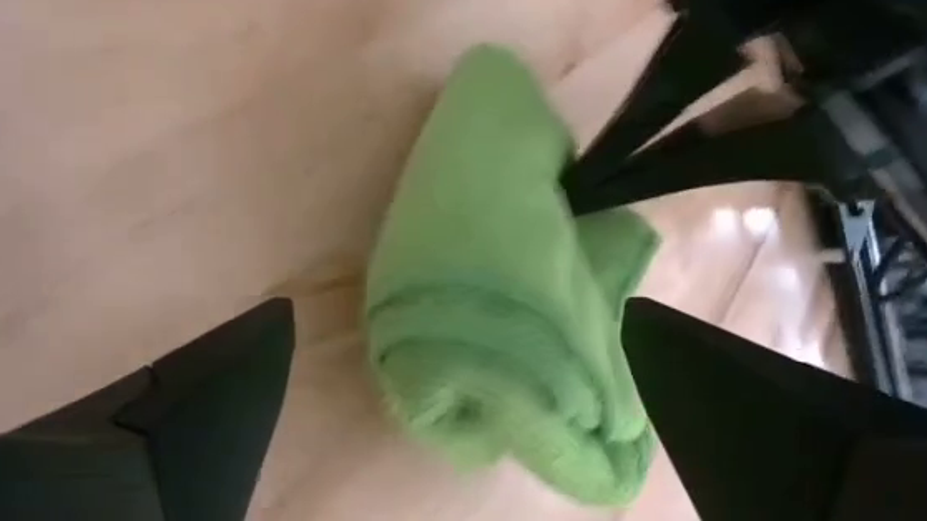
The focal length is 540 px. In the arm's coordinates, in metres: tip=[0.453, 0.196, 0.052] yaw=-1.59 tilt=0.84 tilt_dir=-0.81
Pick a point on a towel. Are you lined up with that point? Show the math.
Towel: at (495, 322)
Going straight down, the gripper lands at: (376, 319)
Offset right in the image ≈ 0.023 m
Offset up in the image ≈ -0.001 m
Image right, in the arm's axes = (cos(yaw), sin(yaw)) = (cos(-1.59), sin(-1.59)) = (-0.019, -1.000)
Image up, in the arm's axes = (-sin(yaw), cos(yaw)) = (1.000, -0.019)
Move = offset right · image right + offset up · image up = 0.023 · (-0.019, -1.000) + (-0.001) · (1.000, -0.019) = (-0.001, -0.023) m
New position = tip + move = (0.453, 0.196) + (-0.001, -0.023) = (0.452, 0.173) m
Distance to move = √((-0.001)² + (-0.023)²) = 0.023 m
Lined up (within 0.02 m)? 0.023 ≥ 0.02, so no
